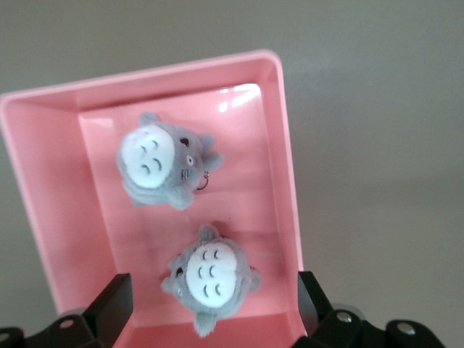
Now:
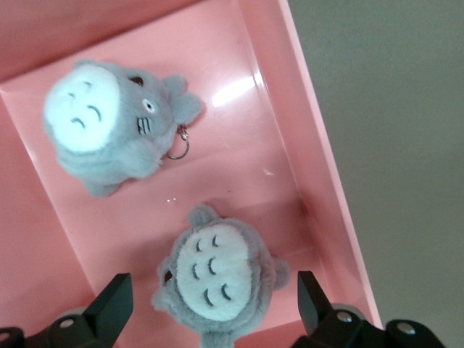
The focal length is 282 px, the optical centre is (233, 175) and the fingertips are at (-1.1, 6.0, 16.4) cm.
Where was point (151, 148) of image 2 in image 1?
[188, 192]
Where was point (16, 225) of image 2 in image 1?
[78, 217]
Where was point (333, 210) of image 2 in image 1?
[293, 246]
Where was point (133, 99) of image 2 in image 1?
[182, 157]
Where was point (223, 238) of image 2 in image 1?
[222, 253]
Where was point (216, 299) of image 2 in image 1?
[211, 292]
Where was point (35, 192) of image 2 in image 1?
[91, 194]
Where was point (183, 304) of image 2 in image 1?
[188, 292]
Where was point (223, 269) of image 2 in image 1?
[219, 274]
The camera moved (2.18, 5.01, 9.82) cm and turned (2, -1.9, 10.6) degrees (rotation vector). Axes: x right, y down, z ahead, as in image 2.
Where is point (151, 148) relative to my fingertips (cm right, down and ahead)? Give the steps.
Same point in image 1: (188, 192)
Lens distortion: small
Without the rotation = (188, 192) rotated by (-2, 1.9, -10.6) degrees = (202, 209)
Disparity in y = 209 - 148 = 61 px
Pixels from centre = 209 - 175 = 34 px
Depth = (focal length * move down - pixels from centre * move ahead) / disparity = (282 * 5.01 - 34 * 9.82) / 61 = (1412.82 - 333.88) / 61 = 1078.94 / 61 = 17.7 cm
Right of the camera = (x - centre x) * depth / focal length = (151 - 233) * 17.7 / 282 = -5.1 cm
Down from the camera = (y - centre y) * depth / focal length = (148 - 175) * 17.7 / 282 = -1.7 cm
From the fingertips = (right, down, depth) - fingertips = (-5.1, -1.7, 17.7) - (-1.1, 6.0, 16.4) = (-4.0, -7.7, 1.3) cm
Between the fingers? no
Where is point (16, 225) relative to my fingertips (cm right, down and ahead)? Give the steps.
Same point in image 1: (78, 217)
Lens distortion: small
Without the rotation = (78, 217) rotated by (-2, 1.9, -10.6) degrees = (100, 253)
Disparity in x = 100 - 16 = 84 px
Pixels from centre = 100 - 233 = -133 px
Depth = (focal length * move right - pixels from centre * move ahead) / disparity = (282 * 2.18 - (-133) * 9.82) / 84 = (614.76 - (-1306.06)) / 84 = 1920.82 / 84 = 22.9 cm
Right of the camera ~ -17.9 cm
Down from the camera ~ 4.2 cm
From the fingertips = (right, down, depth) - fingertips = (-17.9, 4.2, 22.9) - (-1.1, 6.0, 16.4) = (-16.8, -1.8, 6.5) cm
Between the fingers? no
